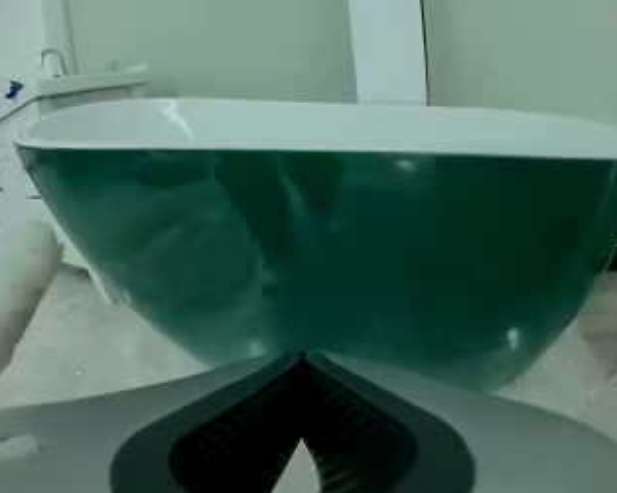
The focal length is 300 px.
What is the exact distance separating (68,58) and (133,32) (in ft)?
1.739

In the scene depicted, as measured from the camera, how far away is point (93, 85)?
2.499 feet

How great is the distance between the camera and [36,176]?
0.362 meters

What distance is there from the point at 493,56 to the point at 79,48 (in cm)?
190.3

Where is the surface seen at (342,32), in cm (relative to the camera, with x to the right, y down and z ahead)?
(11.0, -68.6, 81.6)

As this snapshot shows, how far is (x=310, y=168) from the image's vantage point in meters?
0.269

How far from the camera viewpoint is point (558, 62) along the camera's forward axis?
0.646 m

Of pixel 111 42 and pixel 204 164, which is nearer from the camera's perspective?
pixel 204 164

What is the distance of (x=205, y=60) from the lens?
3.280ft

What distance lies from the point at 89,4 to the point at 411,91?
160.6 cm

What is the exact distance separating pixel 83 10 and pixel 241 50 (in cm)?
102.7

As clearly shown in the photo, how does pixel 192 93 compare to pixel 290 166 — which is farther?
pixel 192 93

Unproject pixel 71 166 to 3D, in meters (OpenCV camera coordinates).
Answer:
(-0.309, -0.096, 0.320)

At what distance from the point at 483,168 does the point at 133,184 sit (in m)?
0.375

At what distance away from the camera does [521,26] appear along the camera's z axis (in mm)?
636

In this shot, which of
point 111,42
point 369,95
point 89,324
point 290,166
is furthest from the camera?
point 111,42

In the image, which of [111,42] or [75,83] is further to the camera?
[111,42]

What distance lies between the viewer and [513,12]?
622mm

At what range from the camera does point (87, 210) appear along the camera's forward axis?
362 millimetres

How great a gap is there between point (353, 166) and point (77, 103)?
3.177 feet

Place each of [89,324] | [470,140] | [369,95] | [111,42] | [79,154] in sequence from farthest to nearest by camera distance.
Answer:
1. [111,42]
2. [89,324]
3. [369,95]
4. [470,140]
5. [79,154]

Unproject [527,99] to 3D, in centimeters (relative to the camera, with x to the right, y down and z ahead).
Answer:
(69.0, -44.2, 74.1)

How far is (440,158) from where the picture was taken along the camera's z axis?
0.246m
